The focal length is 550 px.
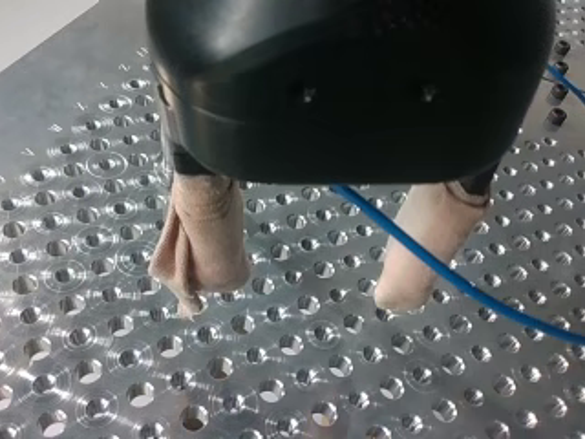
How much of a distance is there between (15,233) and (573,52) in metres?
0.380

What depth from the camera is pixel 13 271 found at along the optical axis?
0.697ft

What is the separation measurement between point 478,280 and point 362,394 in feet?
0.265

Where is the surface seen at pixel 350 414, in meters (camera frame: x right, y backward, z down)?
(0.020, -0.195, 0.069)

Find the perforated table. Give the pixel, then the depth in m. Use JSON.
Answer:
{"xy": [31, 275], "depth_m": 0.213}

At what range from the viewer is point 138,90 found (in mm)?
296

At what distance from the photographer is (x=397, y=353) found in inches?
8.44

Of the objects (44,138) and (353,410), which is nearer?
(353,410)

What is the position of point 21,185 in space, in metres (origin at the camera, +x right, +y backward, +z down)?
(-0.118, -0.241, -0.015)

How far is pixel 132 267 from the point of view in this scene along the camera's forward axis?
0.222 meters

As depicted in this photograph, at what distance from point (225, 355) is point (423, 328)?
0.081 metres

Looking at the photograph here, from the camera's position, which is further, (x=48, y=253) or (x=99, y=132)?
(x=99, y=132)

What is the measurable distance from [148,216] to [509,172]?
19.2cm

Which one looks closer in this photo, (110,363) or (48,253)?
(110,363)

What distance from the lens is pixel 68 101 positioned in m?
0.282

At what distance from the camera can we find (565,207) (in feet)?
0.958

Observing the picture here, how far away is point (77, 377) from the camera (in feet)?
0.619

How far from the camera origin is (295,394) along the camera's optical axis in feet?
0.645
